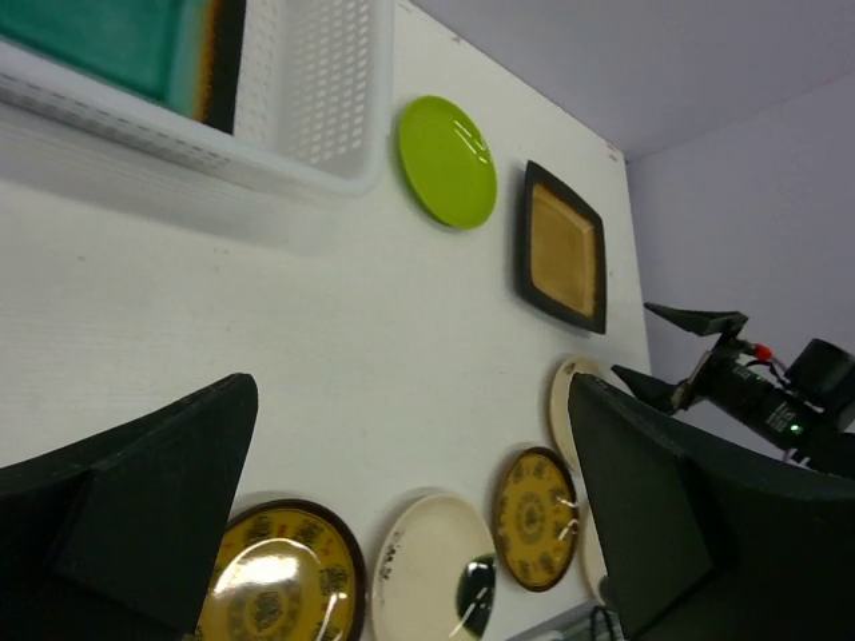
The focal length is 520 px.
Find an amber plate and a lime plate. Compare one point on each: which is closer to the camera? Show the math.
Amber plate: pixel (563, 247), depth ≈ 71.5 cm
Lime plate: pixel (446, 162), depth ≈ 57.4 cm
Comparison: 57.4 < 71.5
Closer: lime plate
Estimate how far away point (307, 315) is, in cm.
42.4
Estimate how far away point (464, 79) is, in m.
0.64
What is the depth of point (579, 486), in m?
0.65
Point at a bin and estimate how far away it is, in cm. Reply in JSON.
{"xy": [321, 120], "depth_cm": 40.8}
